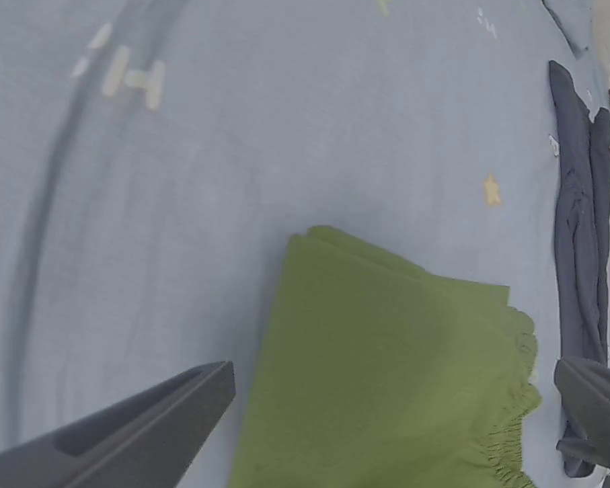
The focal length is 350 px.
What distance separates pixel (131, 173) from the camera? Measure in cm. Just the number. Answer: 16
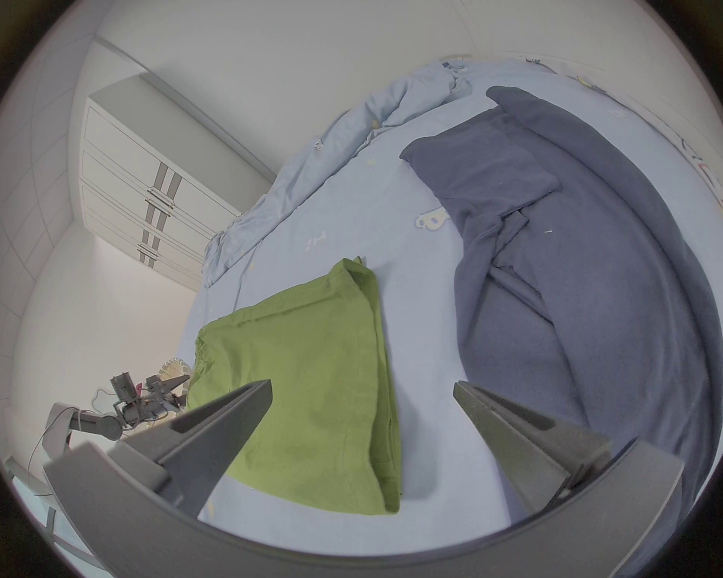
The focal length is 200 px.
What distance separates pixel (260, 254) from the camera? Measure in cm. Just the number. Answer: 54
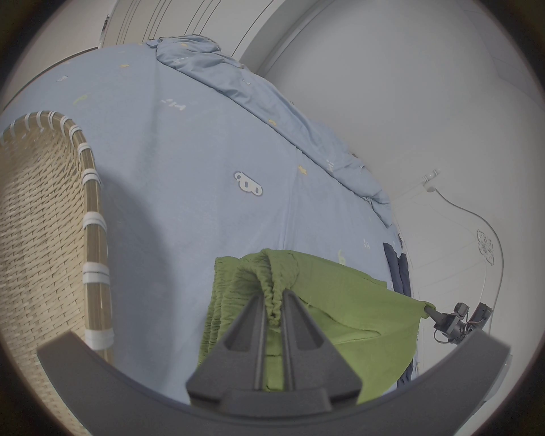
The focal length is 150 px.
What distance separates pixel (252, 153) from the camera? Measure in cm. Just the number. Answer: 26
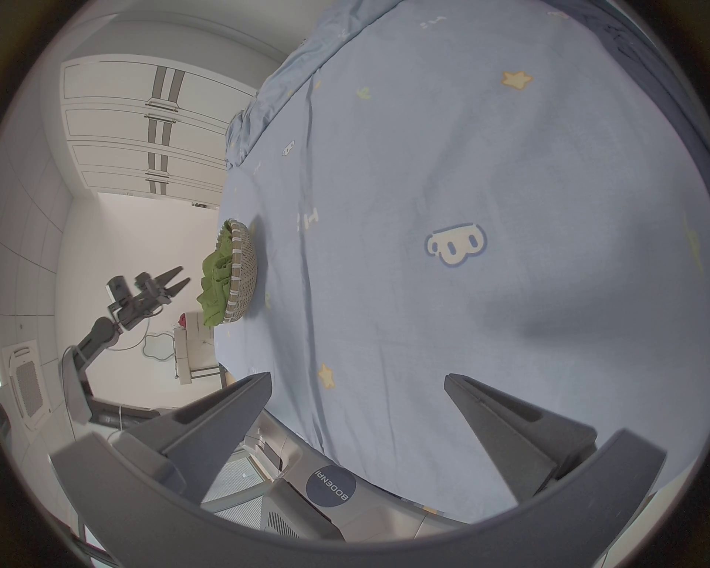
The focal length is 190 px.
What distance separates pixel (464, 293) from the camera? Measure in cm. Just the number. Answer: 15
